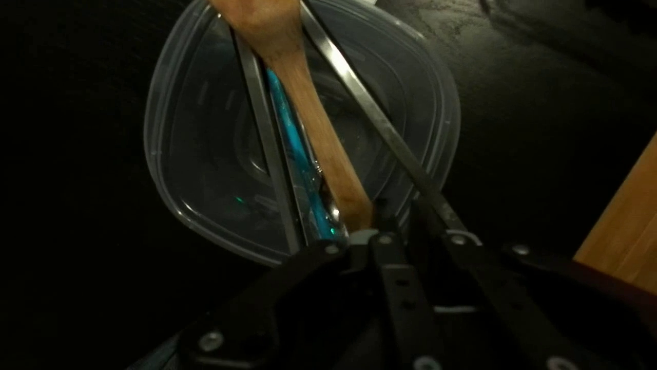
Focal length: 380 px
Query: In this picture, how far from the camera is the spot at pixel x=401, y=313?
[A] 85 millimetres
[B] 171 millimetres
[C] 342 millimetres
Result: [A]
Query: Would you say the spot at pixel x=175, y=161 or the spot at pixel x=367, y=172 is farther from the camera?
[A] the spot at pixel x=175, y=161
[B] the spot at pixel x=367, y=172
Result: [B]
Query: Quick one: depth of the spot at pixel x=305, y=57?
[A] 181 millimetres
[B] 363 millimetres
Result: [A]
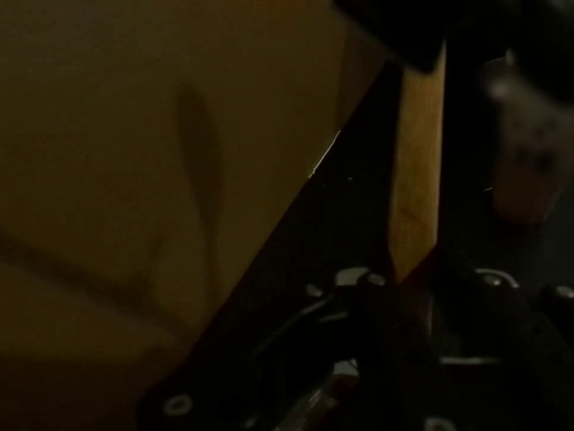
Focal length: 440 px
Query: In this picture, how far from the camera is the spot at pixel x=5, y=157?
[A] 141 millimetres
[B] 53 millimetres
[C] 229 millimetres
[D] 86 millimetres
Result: [C]
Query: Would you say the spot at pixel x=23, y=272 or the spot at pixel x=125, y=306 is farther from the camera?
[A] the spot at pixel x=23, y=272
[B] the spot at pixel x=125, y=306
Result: [B]
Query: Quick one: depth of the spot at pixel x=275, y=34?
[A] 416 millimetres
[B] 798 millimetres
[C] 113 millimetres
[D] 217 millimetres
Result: [A]
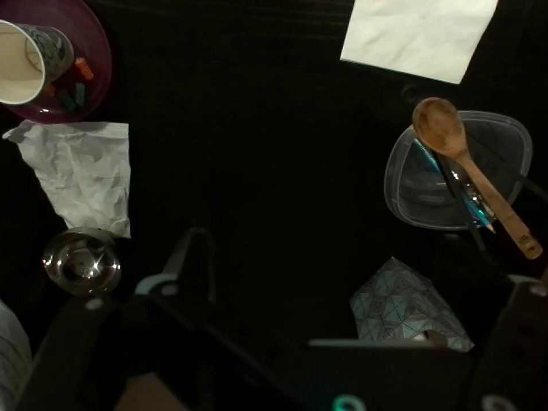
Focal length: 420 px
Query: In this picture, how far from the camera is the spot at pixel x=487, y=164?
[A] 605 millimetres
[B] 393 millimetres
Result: [A]
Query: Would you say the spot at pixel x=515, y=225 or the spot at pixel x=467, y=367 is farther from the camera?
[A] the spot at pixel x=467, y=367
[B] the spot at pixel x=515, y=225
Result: [B]
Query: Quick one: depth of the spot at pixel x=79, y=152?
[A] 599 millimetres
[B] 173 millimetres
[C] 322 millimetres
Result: [A]
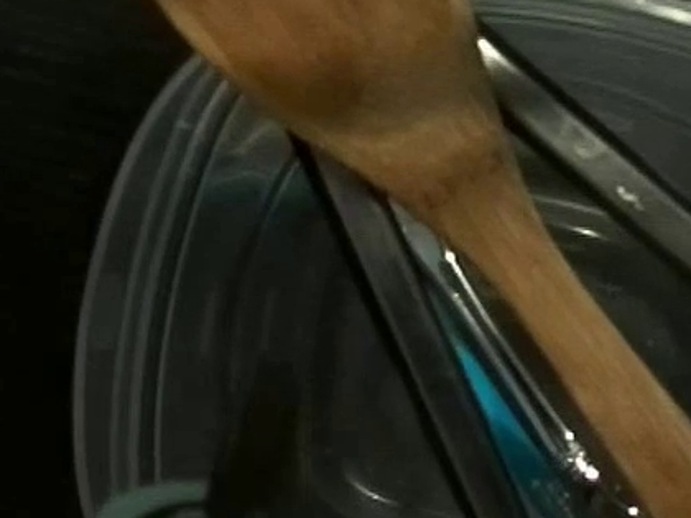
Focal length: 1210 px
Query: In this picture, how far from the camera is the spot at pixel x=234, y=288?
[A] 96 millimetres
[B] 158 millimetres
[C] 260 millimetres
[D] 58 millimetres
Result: [C]
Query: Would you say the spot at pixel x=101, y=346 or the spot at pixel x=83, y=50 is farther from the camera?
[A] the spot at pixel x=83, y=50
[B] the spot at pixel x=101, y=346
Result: [A]
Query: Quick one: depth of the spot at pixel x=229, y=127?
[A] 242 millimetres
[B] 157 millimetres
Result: [A]
